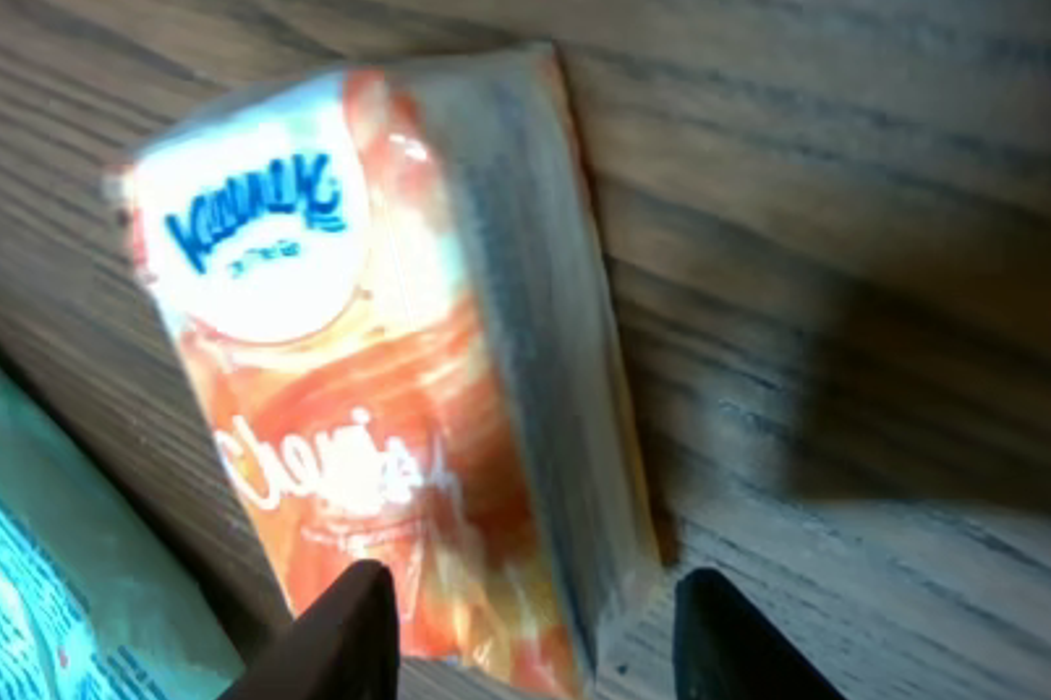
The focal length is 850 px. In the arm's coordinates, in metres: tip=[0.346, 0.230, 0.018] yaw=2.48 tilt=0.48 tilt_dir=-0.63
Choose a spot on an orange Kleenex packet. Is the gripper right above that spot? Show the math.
Orange Kleenex packet: pixel (362, 236)
Spot straight below the gripper: (549, 597)
Gap right in the image ~ -0.021 m
Gap up in the image ~ 0.040 m
Image right, in the arm's axes = (cos(yaw), sin(yaw)) = (cos(2.48), sin(2.48)) = (-0.789, 0.614)
Image up, in the arm's axes = (-sin(yaw), cos(yaw)) = (-0.614, -0.789)
Move = gap right * image right + gap up * image up = -0.021 * (-0.789, 0.614) + 0.040 * (-0.614, -0.789) = (-0.008, -0.044) m
Goal = tip + move = (0.346, 0.230) + (-0.008, -0.044) = (0.338, 0.186) m
Distance to move = sqrt((-0.008)**2 + (-0.044)**2) = 0.045 m
Lined up (within 0.02 m)? 0.045 >= 0.02, so no
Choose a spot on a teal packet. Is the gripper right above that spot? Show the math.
Teal packet: pixel (77, 656)
Spot straight below the gripper: (549, 597)
Gap right in the image ~ -0.102 m
Gap up in the image ~ -0.061 m
Image right, in the arm's axes = (cos(yaw), sin(yaw)) = (cos(2.48), sin(2.48)) = (-0.789, 0.614)
Image up, in the arm's axes = (-sin(yaw), cos(yaw)) = (-0.614, -0.789)
Move = gap right * image right + gap up * image up = -0.102 * (-0.789, 0.614) + (-0.061) * (-0.614, -0.789) = (0.118, -0.014) m
Goal = tip + move = (0.346, 0.230) + (0.118, -0.014) = (0.464, 0.216) m
Distance to move = sqrt(0.118**2 + (-0.014)**2) = 0.119 m
Lined up (within 0.02 m)? 0.119 >= 0.02, so no
